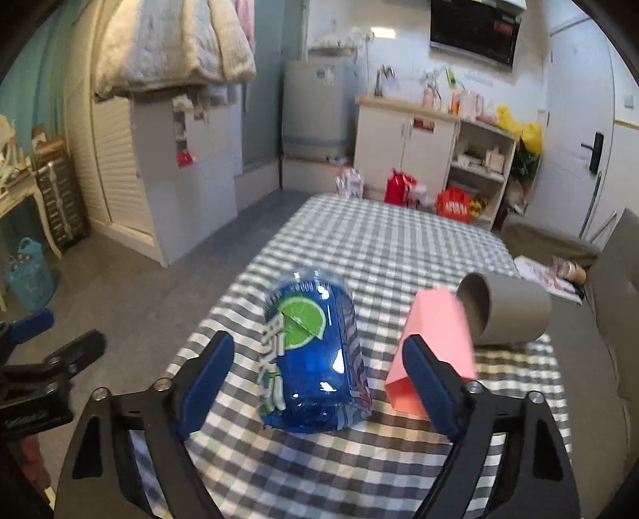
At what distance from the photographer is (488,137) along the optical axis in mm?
1406

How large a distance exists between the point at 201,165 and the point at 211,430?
128.1cm

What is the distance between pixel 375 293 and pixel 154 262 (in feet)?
4.130

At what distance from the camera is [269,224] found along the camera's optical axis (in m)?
1.474

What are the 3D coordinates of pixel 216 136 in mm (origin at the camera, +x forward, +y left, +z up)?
(1127, 563, 723)

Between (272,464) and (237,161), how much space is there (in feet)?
5.230

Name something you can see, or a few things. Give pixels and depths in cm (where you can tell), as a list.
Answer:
- lime label (316, 355): 13.0 cm
- pink faceted cup (435, 347)
- grey cylindrical cup (507, 315): 16.8 cm

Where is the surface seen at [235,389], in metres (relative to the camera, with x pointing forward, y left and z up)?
(0.170, 0.066, -0.095)

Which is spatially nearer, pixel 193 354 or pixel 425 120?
pixel 193 354

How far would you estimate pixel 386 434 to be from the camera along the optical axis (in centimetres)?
14.5

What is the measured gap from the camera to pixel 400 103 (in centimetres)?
137.6

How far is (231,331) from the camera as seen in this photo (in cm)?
21.4

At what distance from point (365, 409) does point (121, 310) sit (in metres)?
1.143

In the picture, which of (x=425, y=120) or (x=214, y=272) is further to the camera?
(x=425, y=120)

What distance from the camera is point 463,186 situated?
1.613m

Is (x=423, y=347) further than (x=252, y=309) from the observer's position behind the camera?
No

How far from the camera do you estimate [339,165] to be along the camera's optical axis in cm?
172.8

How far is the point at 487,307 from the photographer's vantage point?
0.649 ft
